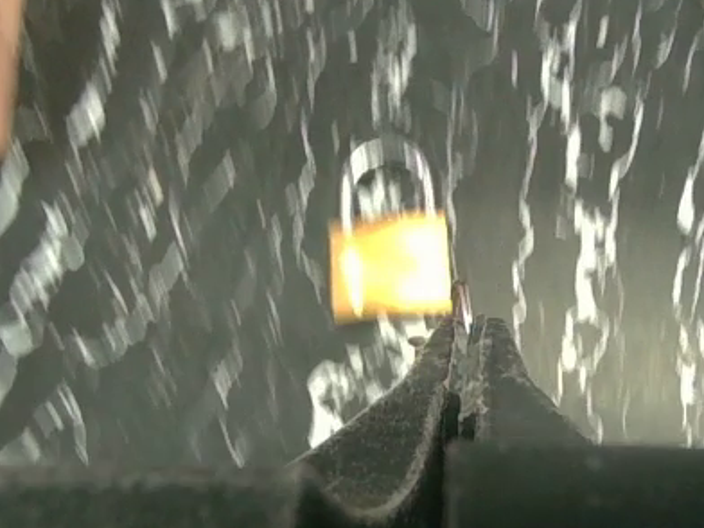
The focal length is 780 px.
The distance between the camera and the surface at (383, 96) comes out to 48.0 cm.
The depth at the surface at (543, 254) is 43.4 cm.
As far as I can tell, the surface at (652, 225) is 42.2 cm from the camera.
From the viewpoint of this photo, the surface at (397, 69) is 48.2 cm away.
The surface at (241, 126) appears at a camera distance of 49.7 cm.
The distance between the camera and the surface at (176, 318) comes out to 47.7 cm.
